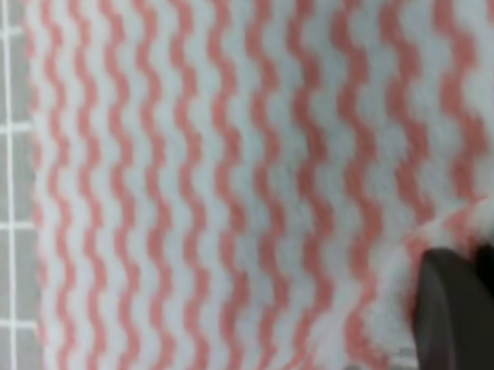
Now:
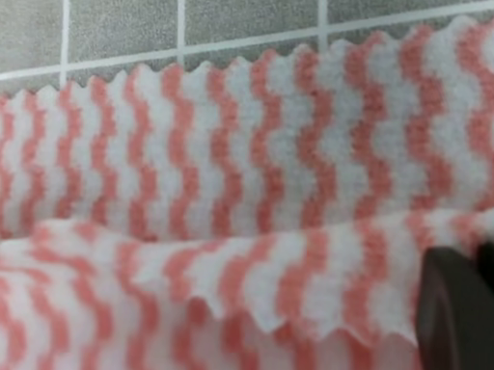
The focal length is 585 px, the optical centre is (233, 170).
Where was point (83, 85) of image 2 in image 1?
out of view
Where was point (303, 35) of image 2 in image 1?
out of view
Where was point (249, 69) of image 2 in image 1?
out of view
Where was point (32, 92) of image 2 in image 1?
out of view
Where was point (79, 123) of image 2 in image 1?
out of view
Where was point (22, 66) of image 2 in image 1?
out of view
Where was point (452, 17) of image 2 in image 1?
out of view
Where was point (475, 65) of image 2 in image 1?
out of view
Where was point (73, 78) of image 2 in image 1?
out of view
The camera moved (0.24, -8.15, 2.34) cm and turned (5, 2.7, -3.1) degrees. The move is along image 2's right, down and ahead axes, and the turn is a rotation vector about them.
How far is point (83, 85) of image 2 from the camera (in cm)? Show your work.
In image 1: out of view, so can't triangulate
Depth: about 20.3 cm
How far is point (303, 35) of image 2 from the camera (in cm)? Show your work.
In image 1: out of view, so can't triangulate
Depth: about 17.1 cm
